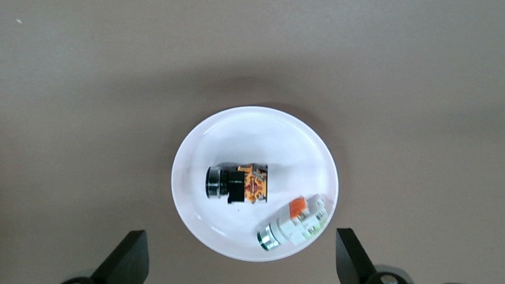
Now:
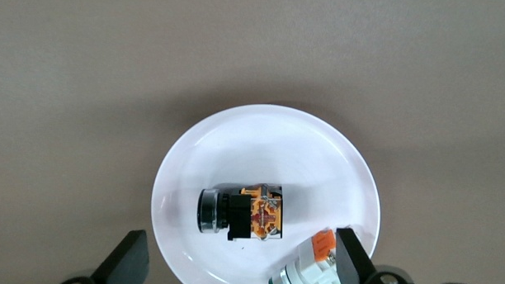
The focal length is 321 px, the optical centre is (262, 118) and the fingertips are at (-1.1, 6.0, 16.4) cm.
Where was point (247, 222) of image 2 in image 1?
[241, 191]
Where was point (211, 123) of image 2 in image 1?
[216, 118]
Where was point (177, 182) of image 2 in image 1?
[190, 161]
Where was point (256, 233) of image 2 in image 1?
[248, 198]
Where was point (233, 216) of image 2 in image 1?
[232, 187]
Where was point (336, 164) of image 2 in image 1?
[308, 150]
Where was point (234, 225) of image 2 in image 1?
[232, 193]
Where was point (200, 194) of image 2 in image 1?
[208, 170]
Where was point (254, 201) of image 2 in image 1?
[247, 176]
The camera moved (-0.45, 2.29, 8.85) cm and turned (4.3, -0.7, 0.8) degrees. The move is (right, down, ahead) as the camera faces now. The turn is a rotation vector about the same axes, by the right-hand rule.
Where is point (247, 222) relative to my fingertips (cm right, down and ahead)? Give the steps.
In image 1: (241, 191)
Lens distortion: small
Without the rotation = (241, 191) rotated by (-4.3, 0.7, -0.8) degrees = (246, 217)
Shift in y = 217 - 222 = -5 px, too small to triangulate
Depth by eye ≈ 24.4 cm
Right of the camera = (x - centre x) × depth / focal length = (247 - 262) × 24.4 / 321 = -1.1 cm
Down from the camera = (y - centre y) × depth / focal length = (222 - 118) × 24.4 / 321 = 7.9 cm
Offset = (right, down, depth) - fingertips = (-1.1, 7.9, 24.4) - (-1.1, 6.0, 16.4) = (0.0, 1.9, 8.0) cm
Would closing now pinch that exact spot? no
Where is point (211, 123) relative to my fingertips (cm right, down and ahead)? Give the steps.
In image 1: (216, 118)
Lens distortion: small
Without the rotation = (216, 118) rotated by (-4.3, 0.7, -0.8) degrees = (220, 143)
Shift in y = 143 - 123 = 20 px
Pixels from centre = 143 - 118 = 25 px
Depth = (focal length × move down - pixels from centre × move ahead) / shift = (321 × 2.29 - 25 × 8.85) / 20 = (735.09 - 221.25) / 20 = 513.84 / 20 = 25.7 cm
Right of the camera = (x - centre x) × depth / focal length = (211 - 262) × 25.7 / 321 = -4.1 cm
Down from the camera = (y - centre y) × depth / focal length = (123 - 118) × 25.7 / 321 = 0.4 cm
Offset = (right, down, depth) - fingertips = (-4.1, 0.4, 25.7) - (-1.1, 6.0, 16.4) = (-3.0, -5.6, 9.3) cm
Would closing now pinch that exact spot? no
